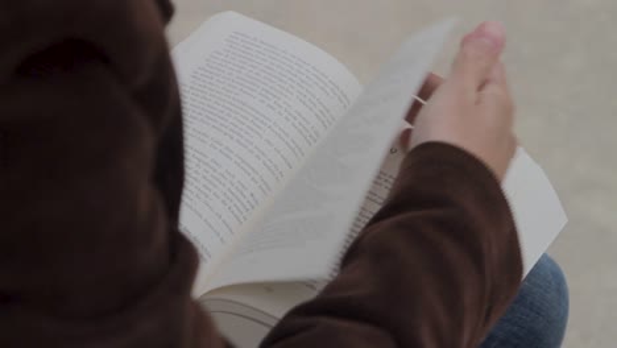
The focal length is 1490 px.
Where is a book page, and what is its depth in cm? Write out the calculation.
Position in the image: (248, 124)
Opposite edges: (195, 293), (280, 32)
Span in pixels = sqrt((280 - 195)^2 + (293 - 32)^2) = 274 px
Physical span: about 19.0 cm
Depth = focal length * physical span / span in pixels = 1490 * 19.0 / 274 = 103.3 cm
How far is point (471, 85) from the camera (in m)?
0.962
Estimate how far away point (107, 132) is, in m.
0.635
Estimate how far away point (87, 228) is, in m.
0.641
